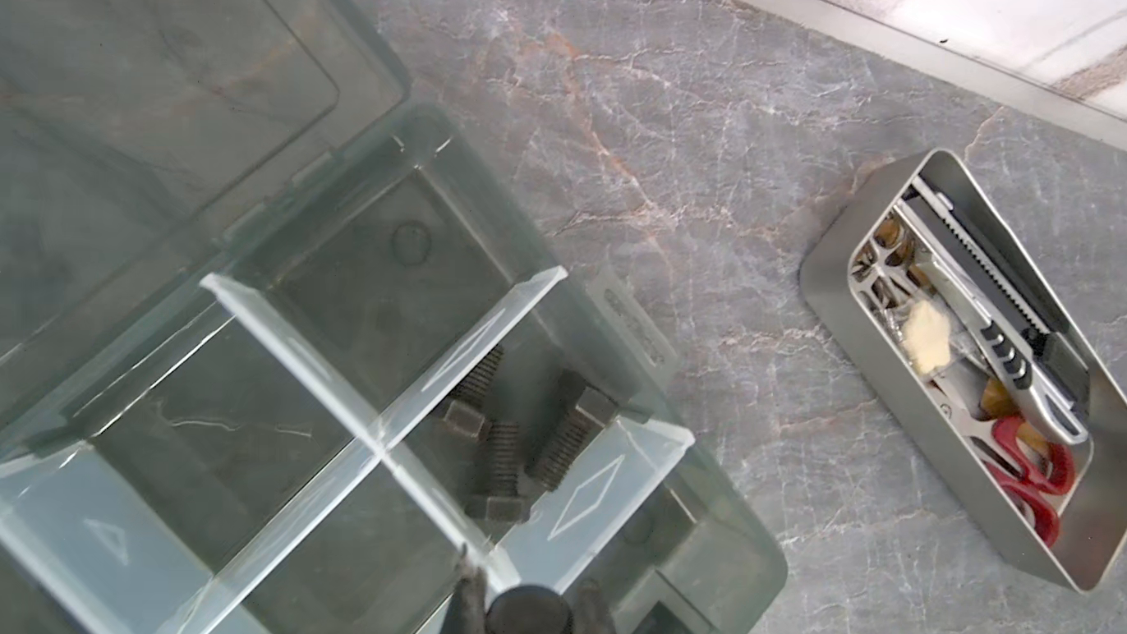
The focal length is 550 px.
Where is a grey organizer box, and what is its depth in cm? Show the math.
Location: (1121, 456)
Endpoints: (856, 194), (1120, 548)
Apparent size = sqrt((1120 - 856)^2 + (548 - 194)^2) = 442 px
Physical size ≈ 20.8 cm
Distance = focal length * physical size / apparent size = 550 * 20.8 / 442 = 25.9 cm
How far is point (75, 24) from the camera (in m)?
0.185
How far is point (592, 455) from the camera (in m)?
0.201
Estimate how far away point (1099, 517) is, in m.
0.277
